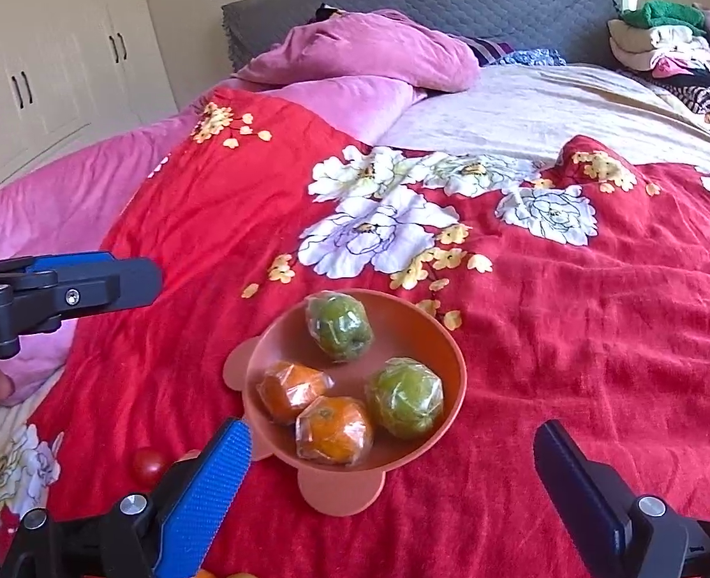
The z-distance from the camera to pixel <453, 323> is 0.267 m.
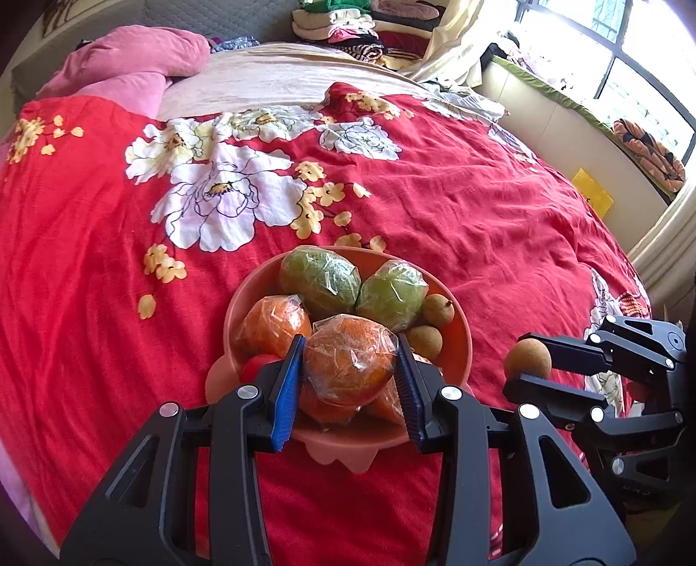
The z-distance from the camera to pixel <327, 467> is 0.119 m.
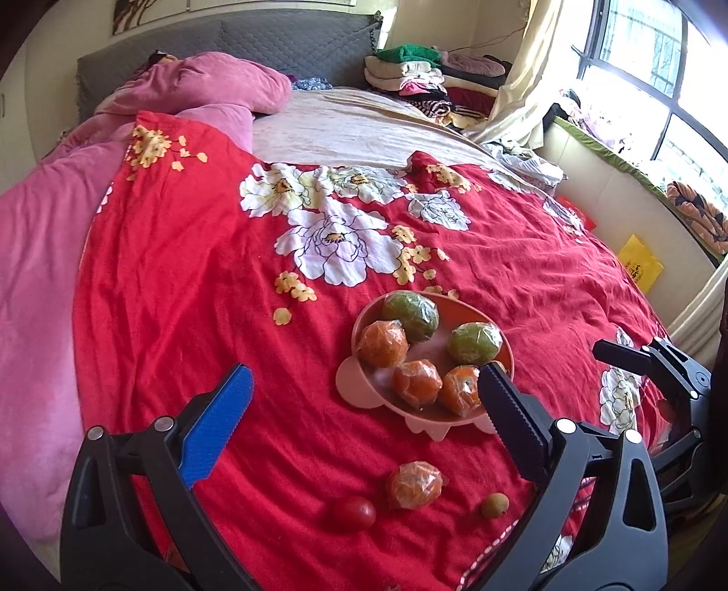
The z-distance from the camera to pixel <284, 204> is 0.365 m.
